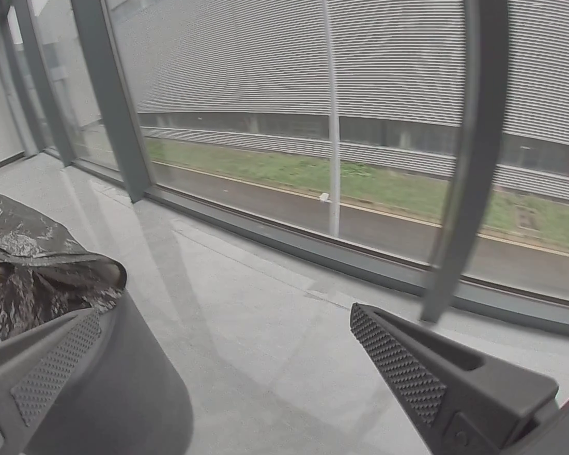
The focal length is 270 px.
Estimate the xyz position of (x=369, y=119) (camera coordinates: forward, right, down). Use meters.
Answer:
(0.671, 0.232, -0.271)

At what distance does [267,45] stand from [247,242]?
28.14 inches

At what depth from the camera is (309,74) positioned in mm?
666

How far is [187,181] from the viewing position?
47.19 inches

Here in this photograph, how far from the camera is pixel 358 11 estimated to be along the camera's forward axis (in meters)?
0.508

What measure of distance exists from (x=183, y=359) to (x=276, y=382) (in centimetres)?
25.7

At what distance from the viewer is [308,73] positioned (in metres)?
0.665

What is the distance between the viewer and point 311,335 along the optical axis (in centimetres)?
75.0

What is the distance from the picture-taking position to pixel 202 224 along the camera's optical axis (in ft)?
3.880

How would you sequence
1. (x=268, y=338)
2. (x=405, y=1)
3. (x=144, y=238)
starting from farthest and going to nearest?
1. (x=144, y=238)
2. (x=268, y=338)
3. (x=405, y=1)

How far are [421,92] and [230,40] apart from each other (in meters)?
0.569

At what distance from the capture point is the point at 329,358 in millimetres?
693

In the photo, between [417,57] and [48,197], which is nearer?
[417,57]

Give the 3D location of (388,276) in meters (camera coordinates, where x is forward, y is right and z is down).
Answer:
(0.830, 0.317, 0.151)

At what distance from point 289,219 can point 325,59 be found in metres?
0.575

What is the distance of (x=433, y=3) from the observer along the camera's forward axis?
426 mm

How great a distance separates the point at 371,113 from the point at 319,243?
475mm

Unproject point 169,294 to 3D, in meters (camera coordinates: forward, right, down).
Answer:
(0.869, -0.383, 0.241)

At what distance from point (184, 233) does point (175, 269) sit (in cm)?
22.1

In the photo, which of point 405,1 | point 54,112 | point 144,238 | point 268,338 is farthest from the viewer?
point 54,112

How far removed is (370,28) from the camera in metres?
0.522

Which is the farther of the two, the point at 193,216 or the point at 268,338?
the point at 193,216

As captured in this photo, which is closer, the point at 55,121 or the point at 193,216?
the point at 193,216
